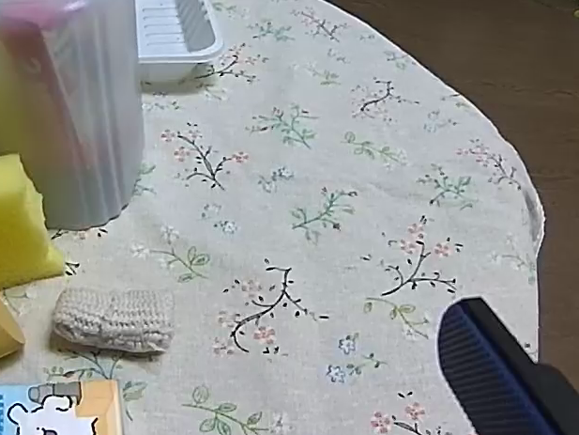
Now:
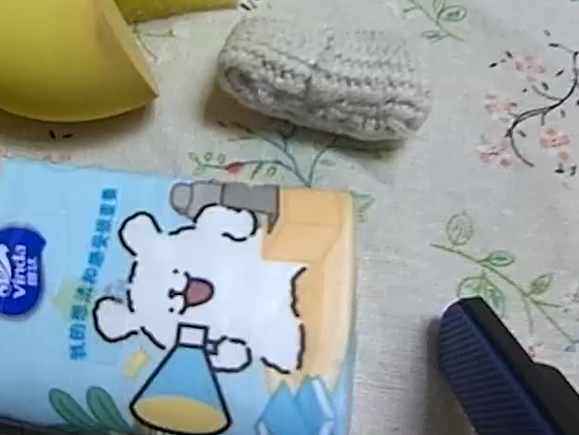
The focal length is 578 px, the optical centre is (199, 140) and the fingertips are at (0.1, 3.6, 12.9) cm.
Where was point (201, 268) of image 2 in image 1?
[49, 425]
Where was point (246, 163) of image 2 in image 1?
[75, 371]
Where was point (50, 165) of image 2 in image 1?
out of view
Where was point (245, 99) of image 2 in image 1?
[69, 337]
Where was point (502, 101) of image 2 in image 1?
[230, 314]
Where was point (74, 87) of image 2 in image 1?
out of view
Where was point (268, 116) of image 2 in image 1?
[84, 345]
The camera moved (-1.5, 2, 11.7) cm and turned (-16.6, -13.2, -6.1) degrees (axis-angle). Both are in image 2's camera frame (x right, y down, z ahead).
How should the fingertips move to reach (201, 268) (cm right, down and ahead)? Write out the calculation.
Same point in image 1: (49, 425)
Lens distortion: too large to triangulate
Depth by eye ~ 9.8 cm
Right of the camera = (x - centre x) * depth / focal length = (201 - 199) * 9.8 / 578 = 0.0 cm
Down from the camera = (y - centre y) * depth / focal length = (268 - 140) * 9.8 / 578 = 2.2 cm
Offset = (right, down, depth) - fingertips = (0.0, 2.2, 9.8) - (0.1, 3.6, 12.9) = (-0.1, -1.4, -3.1) cm
Is that point where the fingertips would close? no
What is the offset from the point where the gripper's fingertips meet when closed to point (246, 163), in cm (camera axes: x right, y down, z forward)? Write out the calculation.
Same point in image 1: (75, 371)
Lens distortion: too large to triangulate
Depth by eye ~ 14.1 cm
Right of the camera = (x - centre x) * depth / focal length = (246 - 199) * 14.1 / 578 = 1.1 cm
Down from the camera = (y - centre y) * depth / focal length = (163 - 140) * 14.1 / 578 = 0.6 cm
Offset = (right, down, depth) - fingertips = (1.1, 0.6, 14.1) - (0.1, 3.6, 12.9) = (1.0, -3.0, 1.2) cm
Is that point where the fingertips would close? no
